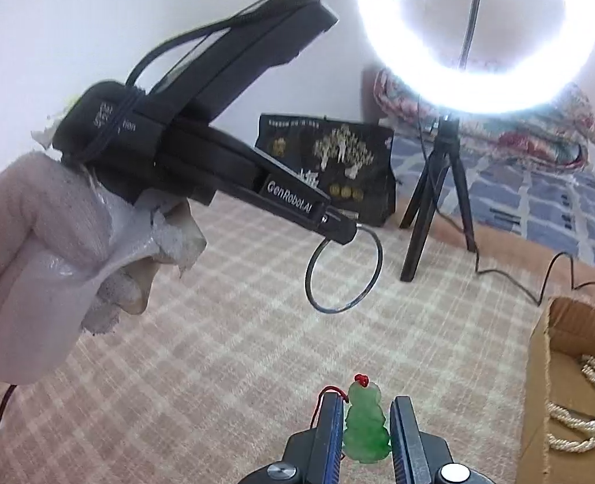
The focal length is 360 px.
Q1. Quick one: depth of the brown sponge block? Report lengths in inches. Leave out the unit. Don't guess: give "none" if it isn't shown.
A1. none

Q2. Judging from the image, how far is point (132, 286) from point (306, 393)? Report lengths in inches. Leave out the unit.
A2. 7.2

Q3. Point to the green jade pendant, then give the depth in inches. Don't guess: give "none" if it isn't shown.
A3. (368, 427), 4.1 in

